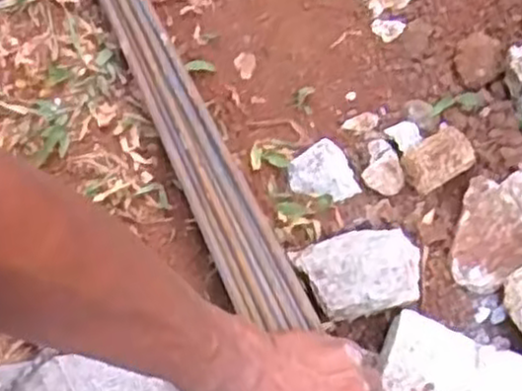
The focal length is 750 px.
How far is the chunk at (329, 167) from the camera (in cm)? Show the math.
Endpoints: (314, 143), (343, 202)
True size: about 4.8 cm
Size in pixels = sqrt((343 - 314)^2 + (202 - 143)^2) = 66 px
Distance from the camera = focal length * true size / size in pixels = 750 * 4.8 / 66 = 54.5 cm
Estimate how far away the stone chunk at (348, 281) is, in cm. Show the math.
Endpoints: (291, 260), (420, 260)
True size: about 8.6 cm
Size in pixels = 420 - 291 = 129 px
Distance from the camera = focal length * true size / size in pixels = 750 * 8.6 / 129 = 50.0 cm
